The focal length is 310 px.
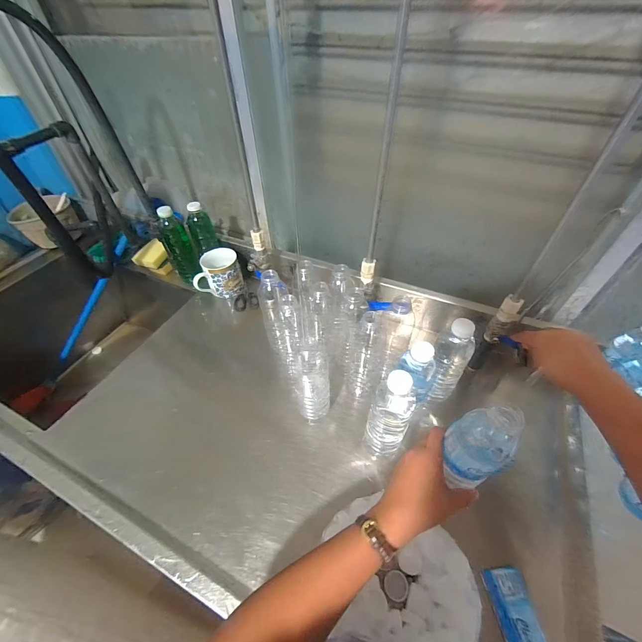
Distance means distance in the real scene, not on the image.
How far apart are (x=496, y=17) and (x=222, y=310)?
853 millimetres

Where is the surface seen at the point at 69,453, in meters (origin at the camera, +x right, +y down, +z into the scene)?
(-0.440, 0.231, 0.535)

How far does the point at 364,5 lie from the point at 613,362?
838mm

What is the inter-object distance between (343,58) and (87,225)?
0.917 metres

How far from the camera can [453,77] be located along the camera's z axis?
634mm

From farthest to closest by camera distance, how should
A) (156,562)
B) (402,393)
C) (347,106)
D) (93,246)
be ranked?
(93,246)
(347,106)
(156,562)
(402,393)

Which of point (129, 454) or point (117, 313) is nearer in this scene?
point (129, 454)

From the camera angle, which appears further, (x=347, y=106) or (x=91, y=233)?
(x=91, y=233)

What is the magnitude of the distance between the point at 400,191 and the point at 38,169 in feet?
4.043

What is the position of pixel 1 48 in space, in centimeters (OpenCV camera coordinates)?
(-80.5, -68.6, 76.9)

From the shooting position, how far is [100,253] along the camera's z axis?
943 millimetres

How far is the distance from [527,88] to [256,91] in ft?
1.783

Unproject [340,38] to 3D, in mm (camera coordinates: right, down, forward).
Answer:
(42, -620, 670)

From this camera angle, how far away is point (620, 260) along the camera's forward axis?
0.483 meters

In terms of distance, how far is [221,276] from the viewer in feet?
2.444

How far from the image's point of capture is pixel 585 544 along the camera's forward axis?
43.8 centimetres

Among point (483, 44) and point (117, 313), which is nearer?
point (483, 44)

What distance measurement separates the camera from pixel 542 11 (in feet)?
1.777

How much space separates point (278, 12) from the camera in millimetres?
560

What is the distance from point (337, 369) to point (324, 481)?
0.212 meters

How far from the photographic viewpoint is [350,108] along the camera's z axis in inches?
29.90

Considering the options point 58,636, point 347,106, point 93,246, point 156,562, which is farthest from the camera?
point 93,246

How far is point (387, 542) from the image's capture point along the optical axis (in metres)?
0.319
